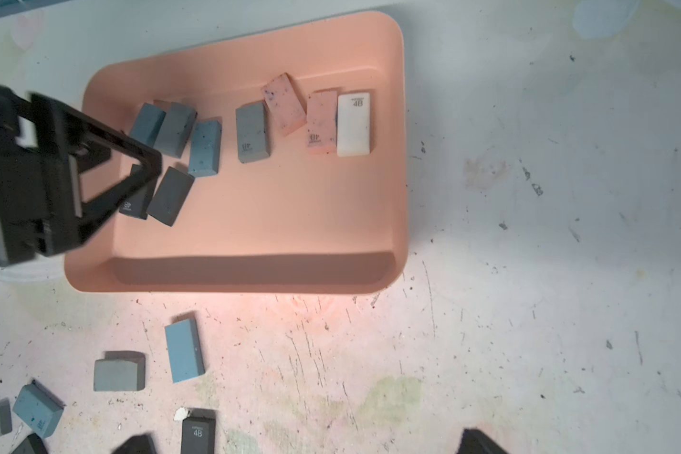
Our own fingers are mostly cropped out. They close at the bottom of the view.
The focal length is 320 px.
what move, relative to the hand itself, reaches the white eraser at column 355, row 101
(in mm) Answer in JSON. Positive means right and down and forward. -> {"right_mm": 45, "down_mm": -79, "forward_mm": 220}
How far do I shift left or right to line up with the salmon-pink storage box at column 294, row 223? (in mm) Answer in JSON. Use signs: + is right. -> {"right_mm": -3}
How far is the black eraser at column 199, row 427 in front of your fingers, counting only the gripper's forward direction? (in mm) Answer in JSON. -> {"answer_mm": 107}
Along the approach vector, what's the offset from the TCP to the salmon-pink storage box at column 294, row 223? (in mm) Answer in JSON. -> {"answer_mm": 187}
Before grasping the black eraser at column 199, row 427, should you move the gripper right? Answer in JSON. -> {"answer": false}
